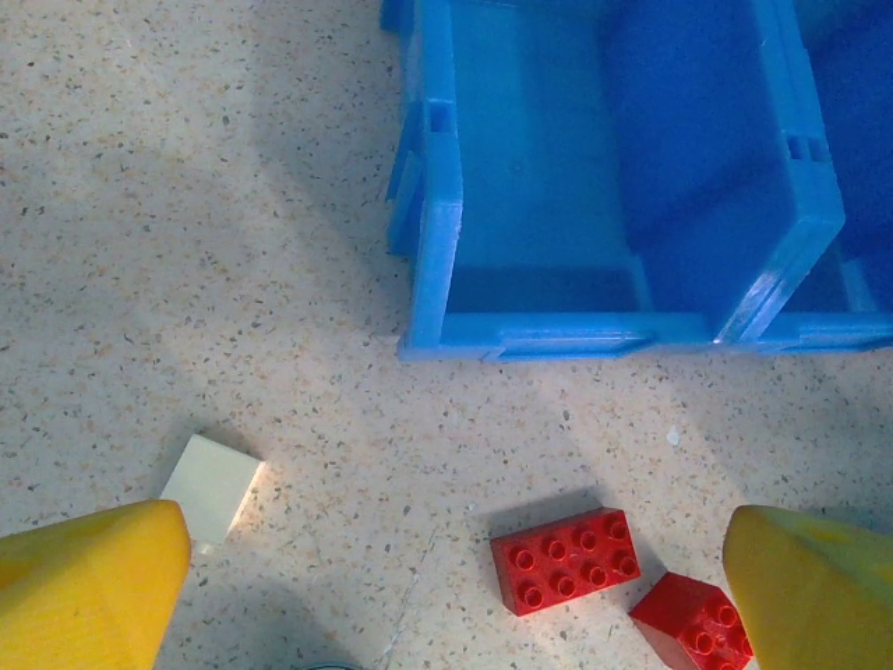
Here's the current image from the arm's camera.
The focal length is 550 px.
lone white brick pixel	x=209, y=486
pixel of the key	Not visible
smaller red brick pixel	x=691, y=621
